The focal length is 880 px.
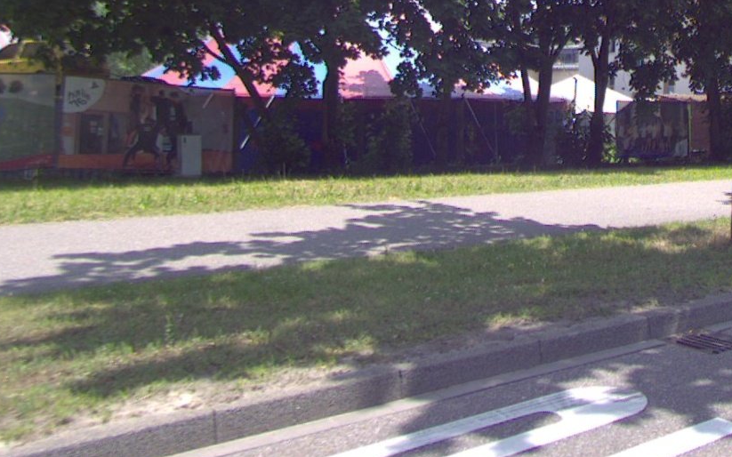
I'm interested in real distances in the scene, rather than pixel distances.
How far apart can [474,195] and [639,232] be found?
124 inches

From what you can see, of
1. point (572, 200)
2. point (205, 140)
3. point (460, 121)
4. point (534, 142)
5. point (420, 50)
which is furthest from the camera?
point (460, 121)

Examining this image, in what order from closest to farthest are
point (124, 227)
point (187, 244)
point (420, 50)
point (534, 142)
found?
point (187, 244), point (124, 227), point (420, 50), point (534, 142)

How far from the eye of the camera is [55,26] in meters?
22.1

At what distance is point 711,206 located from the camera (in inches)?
453

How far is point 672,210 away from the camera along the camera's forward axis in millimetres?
11138

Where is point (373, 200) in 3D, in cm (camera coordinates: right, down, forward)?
(11, -35, 1156)

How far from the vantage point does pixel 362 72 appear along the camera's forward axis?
29287mm

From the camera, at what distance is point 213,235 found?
354 inches

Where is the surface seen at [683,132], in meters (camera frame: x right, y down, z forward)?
(10.14, -2.86, 26.99)

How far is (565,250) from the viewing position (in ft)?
27.6

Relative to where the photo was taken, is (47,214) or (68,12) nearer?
(47,214)

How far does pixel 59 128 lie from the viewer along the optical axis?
60.3 ft

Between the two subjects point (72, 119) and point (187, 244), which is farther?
point (72, 119)

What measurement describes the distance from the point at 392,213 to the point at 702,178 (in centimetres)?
752

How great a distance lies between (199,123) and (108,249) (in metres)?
11.6

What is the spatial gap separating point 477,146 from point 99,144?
921 cm

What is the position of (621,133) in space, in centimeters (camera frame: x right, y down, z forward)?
(765, -267, 2567)

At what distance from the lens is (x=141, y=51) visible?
53.9 ft

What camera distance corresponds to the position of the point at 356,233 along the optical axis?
9273 millimetres

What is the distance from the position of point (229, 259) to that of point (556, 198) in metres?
5.55

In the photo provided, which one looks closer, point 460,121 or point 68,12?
point 68,12

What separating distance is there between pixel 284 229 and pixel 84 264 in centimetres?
213
